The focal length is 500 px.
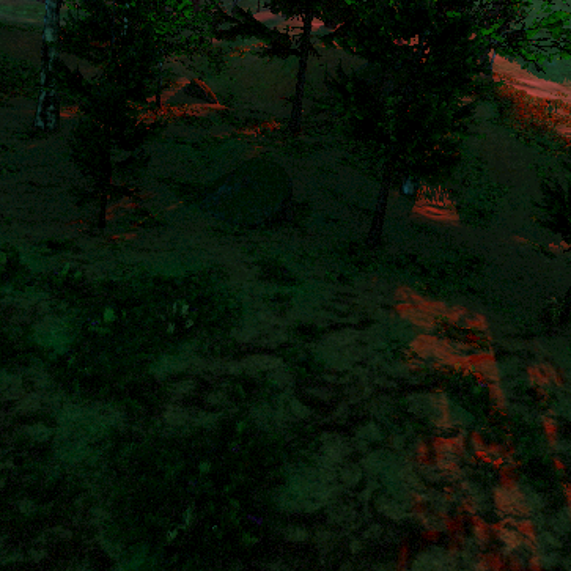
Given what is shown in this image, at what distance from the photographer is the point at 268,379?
9.09 metres

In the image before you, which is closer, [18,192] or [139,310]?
[139,310]

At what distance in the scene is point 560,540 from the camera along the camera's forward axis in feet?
23.0

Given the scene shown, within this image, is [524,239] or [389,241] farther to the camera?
[524,239]

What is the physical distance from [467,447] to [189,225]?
908cm

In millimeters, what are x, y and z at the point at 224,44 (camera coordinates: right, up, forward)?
(-4544, 17999, 36069)

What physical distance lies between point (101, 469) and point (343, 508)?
10.4ft

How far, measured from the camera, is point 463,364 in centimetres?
1025

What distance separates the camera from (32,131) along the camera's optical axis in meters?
17.8

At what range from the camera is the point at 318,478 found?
293 inches

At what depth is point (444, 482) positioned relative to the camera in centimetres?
763

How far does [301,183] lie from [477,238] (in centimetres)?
667

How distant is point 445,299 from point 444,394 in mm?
3763

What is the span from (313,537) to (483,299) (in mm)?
8267

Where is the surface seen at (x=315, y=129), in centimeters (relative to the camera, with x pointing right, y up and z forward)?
(162, 832, 2583)

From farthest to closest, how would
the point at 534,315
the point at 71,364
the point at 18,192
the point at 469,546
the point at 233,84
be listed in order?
1. the point at 233,84
2. the point at 18,192
3. the point at 534,315
4. the point at 71,364
5. the point at 469,546

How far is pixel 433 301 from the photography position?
12402 millimetres

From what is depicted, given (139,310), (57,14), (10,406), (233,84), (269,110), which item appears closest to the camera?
(10,406)

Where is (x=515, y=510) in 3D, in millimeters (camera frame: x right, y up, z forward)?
(3285, -3137, 7342)

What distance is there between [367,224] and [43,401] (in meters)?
10.9

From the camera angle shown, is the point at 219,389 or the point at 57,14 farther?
the point at 57,14

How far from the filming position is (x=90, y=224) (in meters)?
13.1

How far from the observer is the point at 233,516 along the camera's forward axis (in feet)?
21.3
